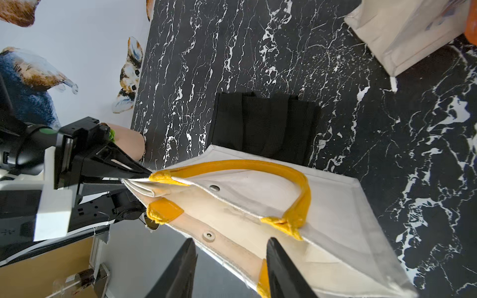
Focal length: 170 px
The remaining forward travel before the fingers are even with the black cloth at pixel (263, 123) is 0.312 m.
Aligning the TCP with the black cloth at pixel (263, 123) requires a shift to the right.
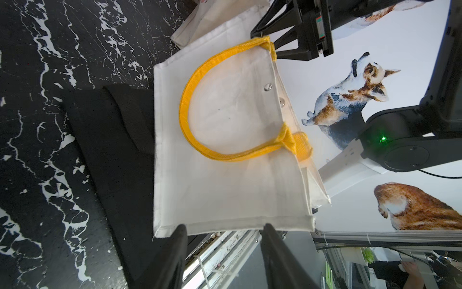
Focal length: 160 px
The remaining forward travel before the fingers are even with the bag at pixel (225, 175) is 0.103 m.
